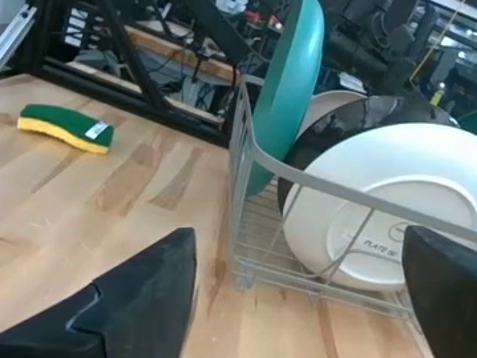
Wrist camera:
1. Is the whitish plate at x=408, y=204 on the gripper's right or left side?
right
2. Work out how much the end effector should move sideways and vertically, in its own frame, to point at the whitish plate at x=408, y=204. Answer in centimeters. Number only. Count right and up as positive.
(10.2, -9.6)
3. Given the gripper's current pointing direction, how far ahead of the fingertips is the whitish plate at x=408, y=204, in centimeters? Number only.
23.3
